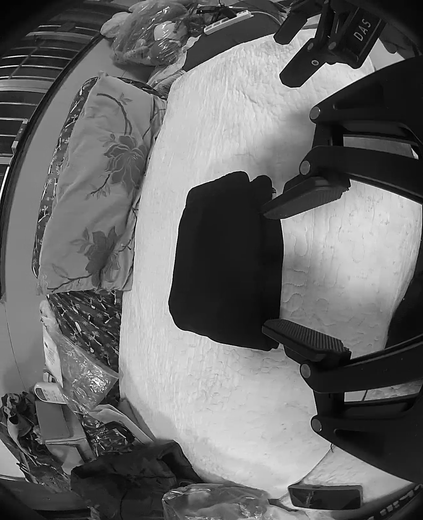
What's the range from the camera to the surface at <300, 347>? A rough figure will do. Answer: Approximately 3 in.
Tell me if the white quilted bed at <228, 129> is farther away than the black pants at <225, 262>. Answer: Yes.
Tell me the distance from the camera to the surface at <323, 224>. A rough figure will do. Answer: Approximately 8 in.
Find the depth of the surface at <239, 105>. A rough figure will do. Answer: Approximately 11 in.
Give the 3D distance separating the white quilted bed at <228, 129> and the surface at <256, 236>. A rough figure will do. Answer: Approximately 9 in.
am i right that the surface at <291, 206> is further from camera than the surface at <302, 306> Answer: No.
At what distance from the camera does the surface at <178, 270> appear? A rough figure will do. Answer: Approximately 10 in.
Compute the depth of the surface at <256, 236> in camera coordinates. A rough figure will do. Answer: Approximately 8 in.
